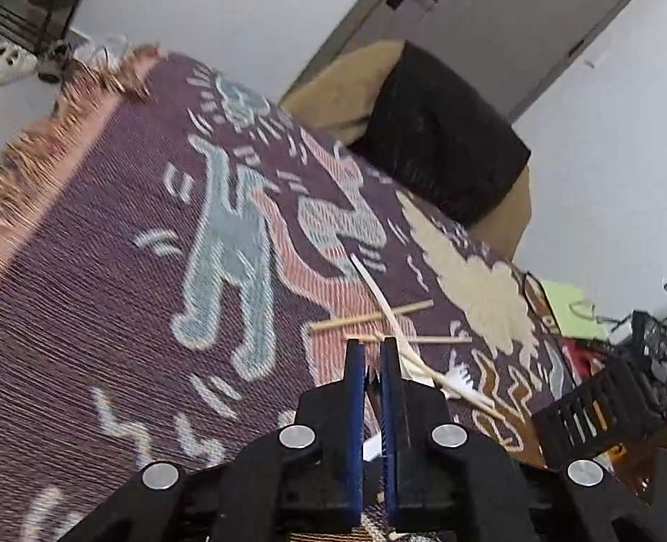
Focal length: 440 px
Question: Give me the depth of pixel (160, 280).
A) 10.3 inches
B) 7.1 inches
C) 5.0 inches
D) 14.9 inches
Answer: A

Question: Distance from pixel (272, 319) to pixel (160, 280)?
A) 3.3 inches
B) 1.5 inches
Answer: A

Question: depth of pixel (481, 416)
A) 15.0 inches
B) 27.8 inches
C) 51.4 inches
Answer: A

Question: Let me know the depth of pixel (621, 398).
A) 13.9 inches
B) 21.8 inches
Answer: A

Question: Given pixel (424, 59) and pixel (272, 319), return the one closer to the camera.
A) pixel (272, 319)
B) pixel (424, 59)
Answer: A

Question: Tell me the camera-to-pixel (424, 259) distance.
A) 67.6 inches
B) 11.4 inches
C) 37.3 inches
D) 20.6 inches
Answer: D

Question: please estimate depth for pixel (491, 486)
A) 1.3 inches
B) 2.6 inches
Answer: B

